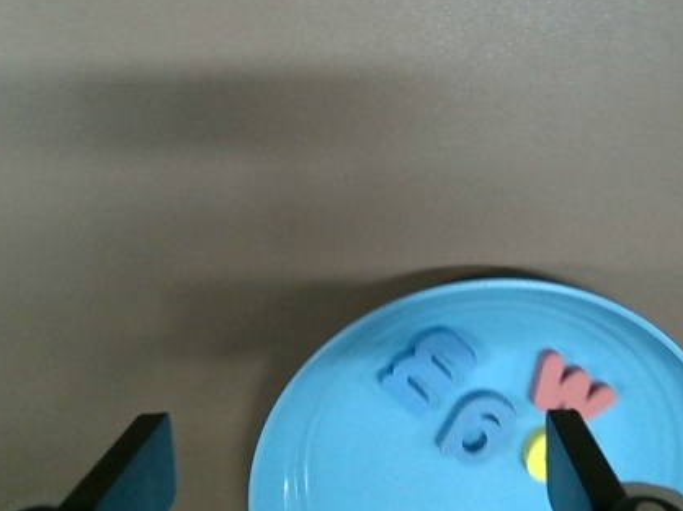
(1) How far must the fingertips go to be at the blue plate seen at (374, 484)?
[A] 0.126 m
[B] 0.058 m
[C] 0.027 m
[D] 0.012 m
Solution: [A]
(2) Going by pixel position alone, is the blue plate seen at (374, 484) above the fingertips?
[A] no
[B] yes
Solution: [A]
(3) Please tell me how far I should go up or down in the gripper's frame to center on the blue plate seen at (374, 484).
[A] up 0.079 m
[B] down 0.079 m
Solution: [B]
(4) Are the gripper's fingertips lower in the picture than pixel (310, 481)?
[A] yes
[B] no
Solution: [B]
